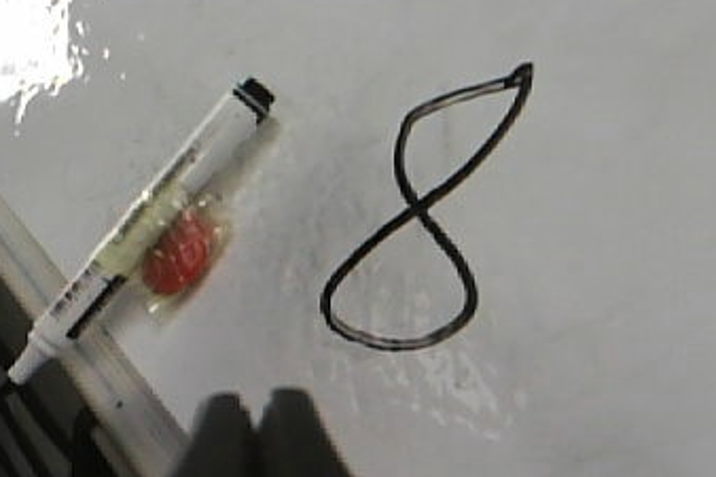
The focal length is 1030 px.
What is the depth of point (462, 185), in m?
0.305
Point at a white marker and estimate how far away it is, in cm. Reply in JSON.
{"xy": [242, 107], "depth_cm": 34.7}
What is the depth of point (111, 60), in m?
0.443
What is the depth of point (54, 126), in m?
0.451
